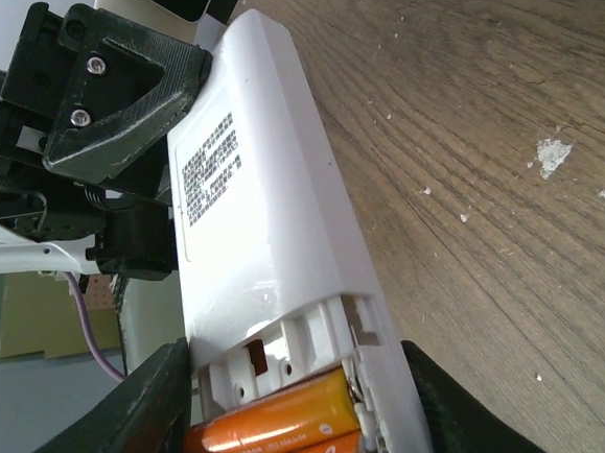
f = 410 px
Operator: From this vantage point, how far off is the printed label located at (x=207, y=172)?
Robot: approximately 10.6 cm
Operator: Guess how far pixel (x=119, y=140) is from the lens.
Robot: approximately 13.6 cm
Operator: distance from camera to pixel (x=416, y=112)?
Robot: approximately 28.2 cm
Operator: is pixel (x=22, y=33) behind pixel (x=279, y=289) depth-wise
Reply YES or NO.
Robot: YES
